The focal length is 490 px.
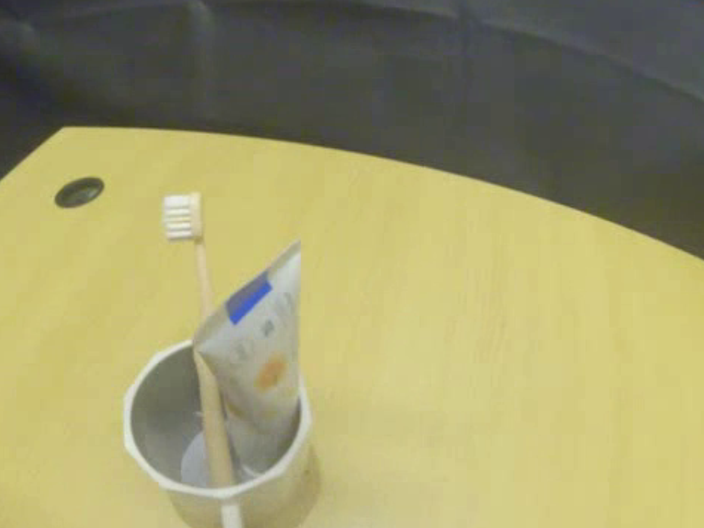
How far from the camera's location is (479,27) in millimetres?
432

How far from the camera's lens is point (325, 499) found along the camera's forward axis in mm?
246

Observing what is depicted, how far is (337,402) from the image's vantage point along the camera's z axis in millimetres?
297

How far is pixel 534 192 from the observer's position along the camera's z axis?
541mm

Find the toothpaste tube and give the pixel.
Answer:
(254, 335)

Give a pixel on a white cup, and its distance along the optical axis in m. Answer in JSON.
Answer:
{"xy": [233, 470], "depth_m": 0.169}

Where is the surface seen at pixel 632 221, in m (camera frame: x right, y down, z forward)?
(0.345, -0.078, 0.515)

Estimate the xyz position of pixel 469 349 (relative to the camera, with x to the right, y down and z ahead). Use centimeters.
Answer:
(8.9, 6.8, 34.5)

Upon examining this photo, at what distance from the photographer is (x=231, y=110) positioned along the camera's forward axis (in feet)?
1.91

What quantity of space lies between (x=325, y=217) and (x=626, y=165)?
1.163 feet

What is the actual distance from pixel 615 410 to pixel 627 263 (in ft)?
0.67

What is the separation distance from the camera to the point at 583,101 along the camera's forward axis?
17.63 inches

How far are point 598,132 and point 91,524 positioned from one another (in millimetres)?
606

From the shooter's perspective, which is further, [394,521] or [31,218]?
[31,218]

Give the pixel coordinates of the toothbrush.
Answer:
(187,227)

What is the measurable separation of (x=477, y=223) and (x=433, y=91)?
0.590ft

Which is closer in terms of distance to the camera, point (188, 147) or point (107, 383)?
point (107, 383)

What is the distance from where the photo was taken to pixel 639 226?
51.4cm

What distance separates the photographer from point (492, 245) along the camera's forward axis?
0.44 metres

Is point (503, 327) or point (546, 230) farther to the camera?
point (546, 230)

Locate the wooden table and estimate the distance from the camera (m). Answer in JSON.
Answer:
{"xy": [565, 441], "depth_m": 0.296}
